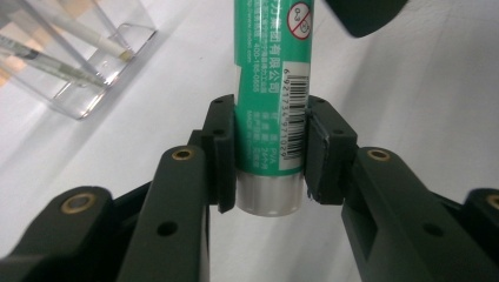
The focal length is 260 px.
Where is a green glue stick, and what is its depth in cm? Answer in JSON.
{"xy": [272, 38], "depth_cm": 8.4}
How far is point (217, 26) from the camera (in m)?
0.258
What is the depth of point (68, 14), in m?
0.196
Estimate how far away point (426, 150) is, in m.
0.156
